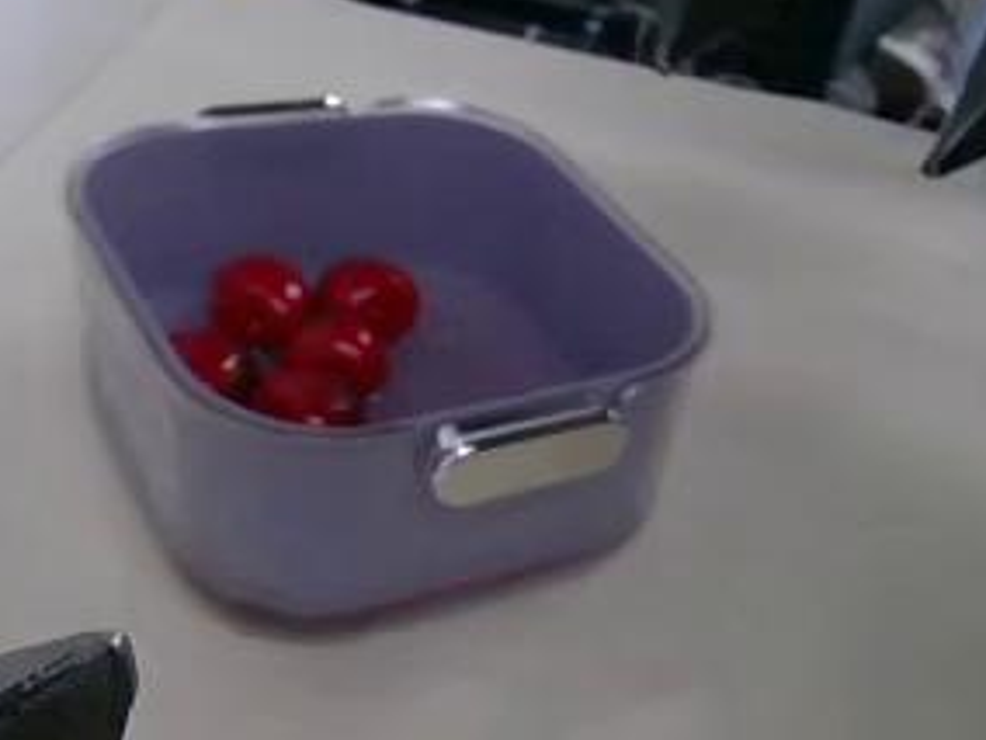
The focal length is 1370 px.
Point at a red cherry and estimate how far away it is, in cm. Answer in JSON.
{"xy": [265, 300], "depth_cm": 39.8}
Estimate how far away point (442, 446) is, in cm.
30.7
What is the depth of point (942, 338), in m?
0.504
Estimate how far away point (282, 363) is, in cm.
38.6
